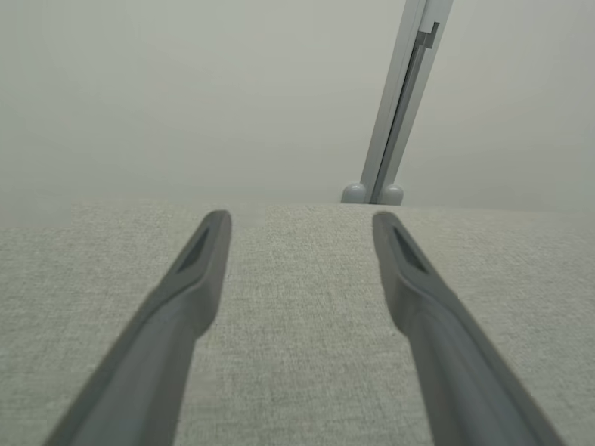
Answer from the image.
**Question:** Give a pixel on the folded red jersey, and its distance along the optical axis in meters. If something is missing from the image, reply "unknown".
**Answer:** unknown

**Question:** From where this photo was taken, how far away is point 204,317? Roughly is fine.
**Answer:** 0.08 m

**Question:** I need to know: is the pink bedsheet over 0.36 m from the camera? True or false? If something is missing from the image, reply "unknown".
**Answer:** unknown

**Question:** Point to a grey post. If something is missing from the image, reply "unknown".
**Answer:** 412,72

